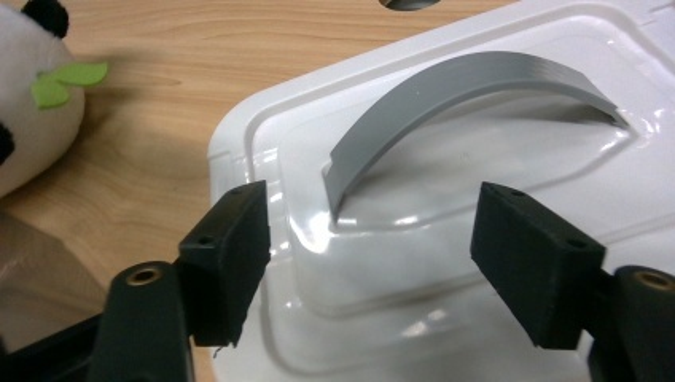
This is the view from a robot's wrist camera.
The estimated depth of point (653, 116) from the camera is 14.2 centimetres.
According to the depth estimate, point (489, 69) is 12.2 centimetres from the camera.
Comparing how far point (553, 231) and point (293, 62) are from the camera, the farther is point (293, 62).
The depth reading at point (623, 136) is 13.9 centimetres.
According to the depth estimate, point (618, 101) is 15.0 centimetres from the camera.
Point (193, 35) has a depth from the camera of 26.9 centimetres.
